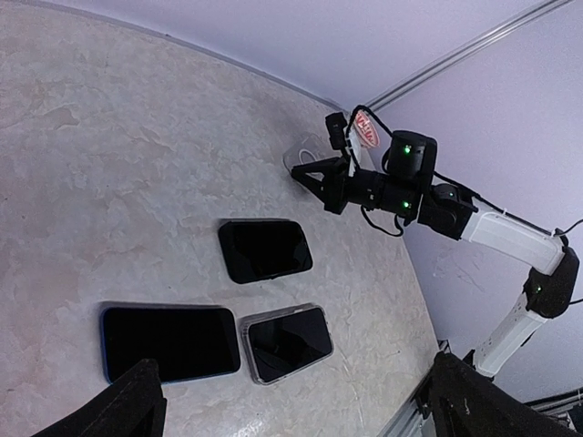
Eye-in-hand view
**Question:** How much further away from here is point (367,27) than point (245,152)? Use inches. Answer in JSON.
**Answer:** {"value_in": 5.2}

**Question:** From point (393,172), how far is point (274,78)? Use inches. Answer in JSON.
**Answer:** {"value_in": 15.8}

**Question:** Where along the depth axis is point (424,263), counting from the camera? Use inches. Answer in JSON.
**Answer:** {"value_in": 33.8}

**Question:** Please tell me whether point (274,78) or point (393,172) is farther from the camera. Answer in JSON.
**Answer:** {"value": "point (274,78)"}

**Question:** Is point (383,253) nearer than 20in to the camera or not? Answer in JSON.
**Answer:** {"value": false}

